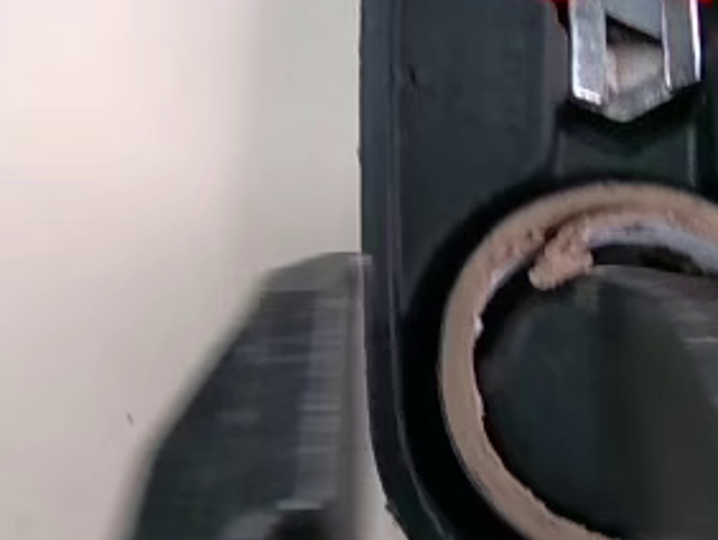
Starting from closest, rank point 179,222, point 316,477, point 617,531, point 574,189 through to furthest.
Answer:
point 316,477
point 617,531
point 574,189
point 179,222

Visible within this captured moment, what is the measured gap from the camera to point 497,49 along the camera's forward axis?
0.137m

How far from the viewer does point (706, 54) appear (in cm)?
13.9

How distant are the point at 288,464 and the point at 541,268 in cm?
5.6

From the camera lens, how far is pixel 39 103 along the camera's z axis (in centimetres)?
16.5

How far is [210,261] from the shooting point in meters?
0.158

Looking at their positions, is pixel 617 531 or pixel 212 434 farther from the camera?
pixel 617 531

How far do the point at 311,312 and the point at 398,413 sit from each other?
0.110ft

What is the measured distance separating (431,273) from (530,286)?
0.014 m

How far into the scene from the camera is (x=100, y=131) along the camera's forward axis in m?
0.164

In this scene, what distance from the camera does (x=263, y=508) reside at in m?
0.067

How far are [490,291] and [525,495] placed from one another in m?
0.025

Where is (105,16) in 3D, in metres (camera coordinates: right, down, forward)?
(-0.042, -0.042, 0.168)

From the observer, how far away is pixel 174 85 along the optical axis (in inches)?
6.50

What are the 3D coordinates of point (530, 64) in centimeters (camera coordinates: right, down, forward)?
(2.4, -2.8, 13.7)

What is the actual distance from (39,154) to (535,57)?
0.263 feet

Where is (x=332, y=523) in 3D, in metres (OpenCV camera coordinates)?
(-0.002, 0.017, 0.067)

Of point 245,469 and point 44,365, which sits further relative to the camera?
point 44,365

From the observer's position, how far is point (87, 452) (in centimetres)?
15.2

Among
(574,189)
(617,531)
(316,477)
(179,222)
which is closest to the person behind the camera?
(316,477)

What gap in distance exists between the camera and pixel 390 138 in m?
0.132

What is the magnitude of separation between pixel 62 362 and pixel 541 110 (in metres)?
0.081
